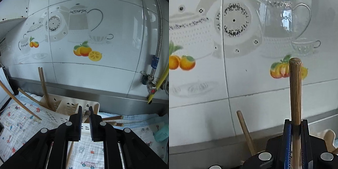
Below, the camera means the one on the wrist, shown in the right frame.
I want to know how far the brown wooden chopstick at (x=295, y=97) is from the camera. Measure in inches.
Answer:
4.1 inches
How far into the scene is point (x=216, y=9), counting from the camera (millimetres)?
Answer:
283 millimetres
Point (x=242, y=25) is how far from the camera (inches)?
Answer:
12.1 inches
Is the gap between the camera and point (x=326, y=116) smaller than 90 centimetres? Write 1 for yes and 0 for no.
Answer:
1
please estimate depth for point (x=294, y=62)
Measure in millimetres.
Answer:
93 millimetres
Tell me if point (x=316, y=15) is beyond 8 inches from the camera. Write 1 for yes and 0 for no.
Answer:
1
